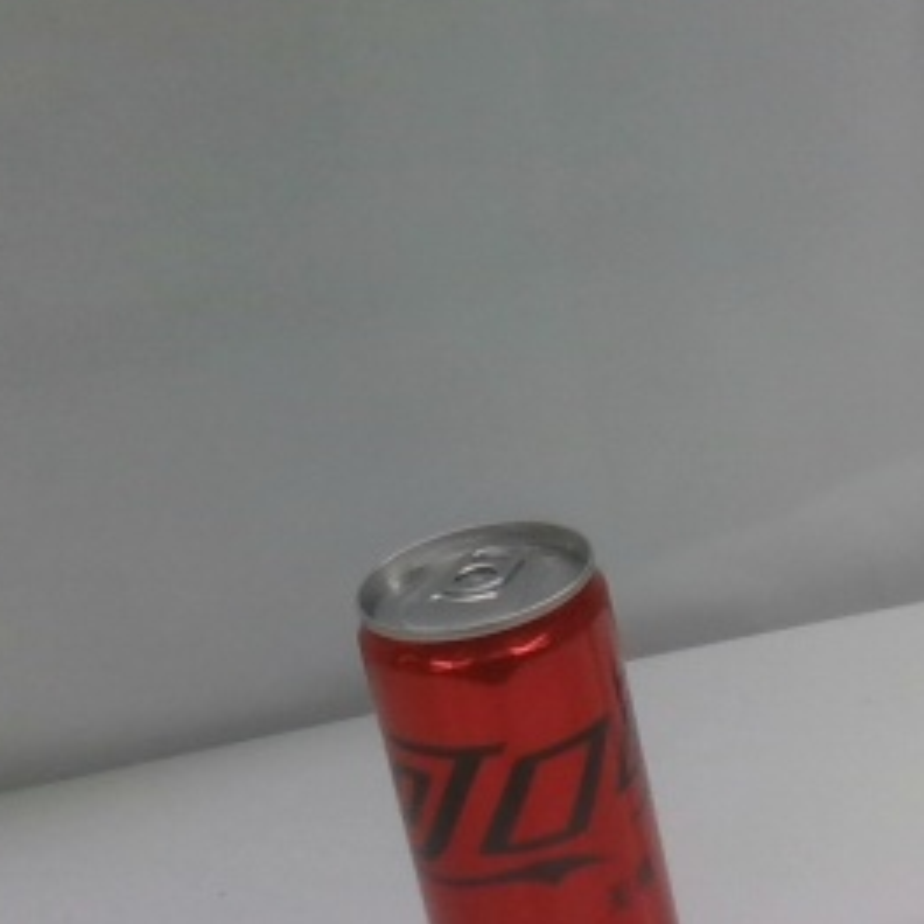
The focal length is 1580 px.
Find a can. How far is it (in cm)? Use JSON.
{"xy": [509, 715], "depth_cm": 30.3}
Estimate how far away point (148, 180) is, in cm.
56.2
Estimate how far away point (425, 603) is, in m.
0.316
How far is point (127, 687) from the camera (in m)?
0.614
